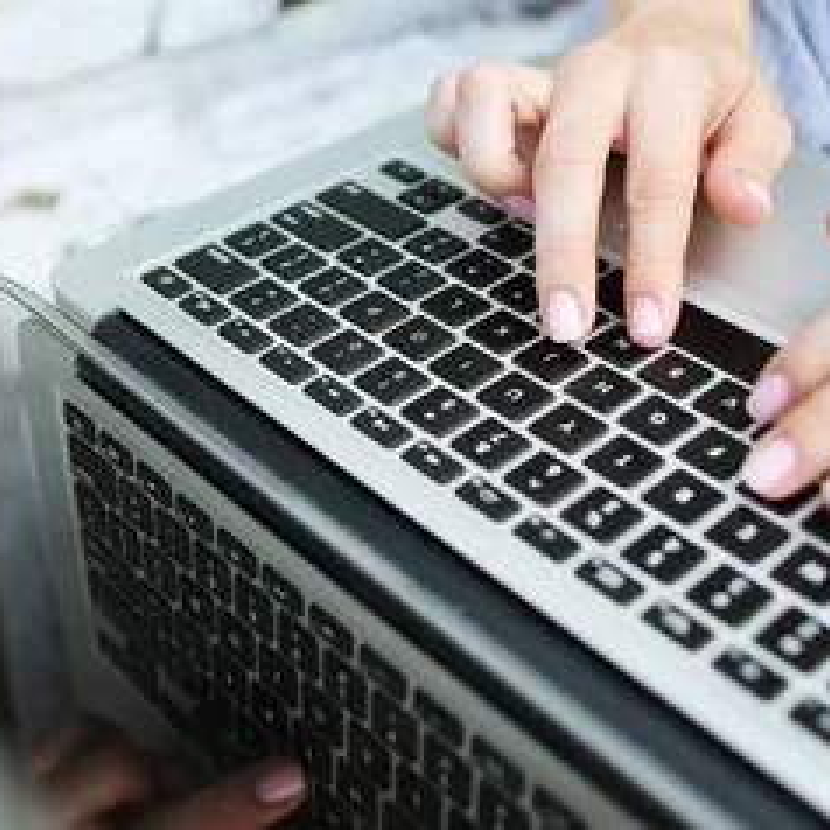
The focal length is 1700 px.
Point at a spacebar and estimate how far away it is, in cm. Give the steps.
Location: (705, 334)
Edges: (600, 285), (765, 365)
Size in the image = √((765 - 600)² + (365 - 285)²) = 183 px
Physical size ≈ 5.0 cm
Distance = focal length · physical size / size in the image = 1700 · 5.0 / 183 = 46.4 cm
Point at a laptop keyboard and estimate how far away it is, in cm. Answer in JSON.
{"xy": [660, 478], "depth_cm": 41.1}
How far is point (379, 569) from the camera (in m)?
0.401
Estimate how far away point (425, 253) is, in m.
0.502
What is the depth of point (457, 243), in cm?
50.9
